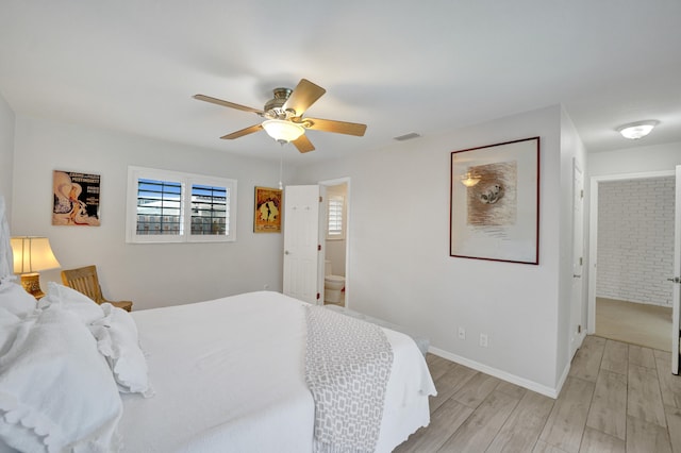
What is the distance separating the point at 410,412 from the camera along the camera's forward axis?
1.84m

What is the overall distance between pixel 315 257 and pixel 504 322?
8.56 ft

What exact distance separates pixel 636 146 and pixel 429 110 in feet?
9.23

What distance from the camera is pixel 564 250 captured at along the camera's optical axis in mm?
2678

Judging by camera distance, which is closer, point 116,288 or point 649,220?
point 116,288

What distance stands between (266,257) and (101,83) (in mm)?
3065

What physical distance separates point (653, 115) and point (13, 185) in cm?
592

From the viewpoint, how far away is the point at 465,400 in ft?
7.97

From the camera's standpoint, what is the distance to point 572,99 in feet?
7.83

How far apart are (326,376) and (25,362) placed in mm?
1066

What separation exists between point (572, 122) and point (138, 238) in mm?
4790

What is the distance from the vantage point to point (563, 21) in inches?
59.5

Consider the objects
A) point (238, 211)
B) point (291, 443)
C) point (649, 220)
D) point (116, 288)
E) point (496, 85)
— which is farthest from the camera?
point (649, 220)

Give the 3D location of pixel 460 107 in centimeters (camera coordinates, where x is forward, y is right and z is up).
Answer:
(261, 103, 103)

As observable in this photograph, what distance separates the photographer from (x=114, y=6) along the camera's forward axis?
4.84 feet

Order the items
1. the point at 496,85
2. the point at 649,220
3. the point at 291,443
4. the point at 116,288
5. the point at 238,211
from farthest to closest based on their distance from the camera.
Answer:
1. the point at 649,220
2. the point at 238,211
3. the point at 116,288
4. the point at 496,85
5. the point at 291,443

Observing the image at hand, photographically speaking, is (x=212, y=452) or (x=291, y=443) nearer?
(x=212, y=452)

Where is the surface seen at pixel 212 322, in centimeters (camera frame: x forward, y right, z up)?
(219, -93, -70)

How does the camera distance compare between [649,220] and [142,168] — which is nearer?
[142,168]

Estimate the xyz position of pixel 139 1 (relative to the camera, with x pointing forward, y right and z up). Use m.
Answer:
(1.44, -0.95, 1.07)

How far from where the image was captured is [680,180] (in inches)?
114

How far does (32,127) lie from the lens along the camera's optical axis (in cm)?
300

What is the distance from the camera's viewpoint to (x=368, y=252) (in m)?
4.10
